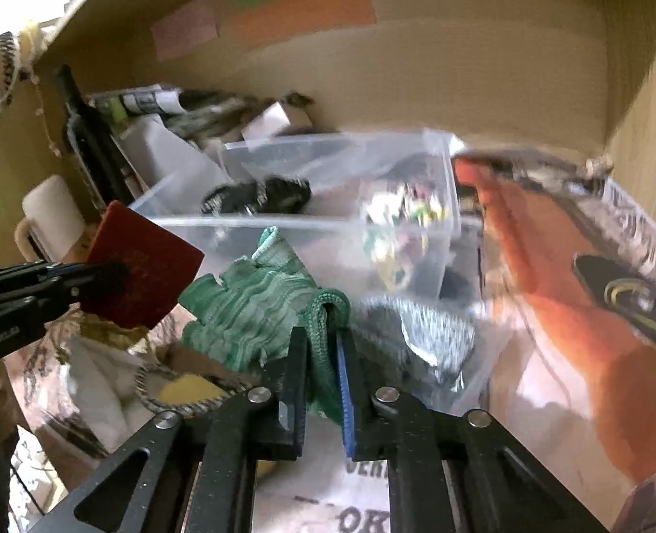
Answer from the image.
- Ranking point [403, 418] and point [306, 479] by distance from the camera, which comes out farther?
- Point [306, 479].
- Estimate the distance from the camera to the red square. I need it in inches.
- Roughly 6.3 inches.
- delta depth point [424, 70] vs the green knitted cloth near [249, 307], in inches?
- Roughly 6.5 inches.
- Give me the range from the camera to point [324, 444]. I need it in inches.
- Roughly 5.1 inches.
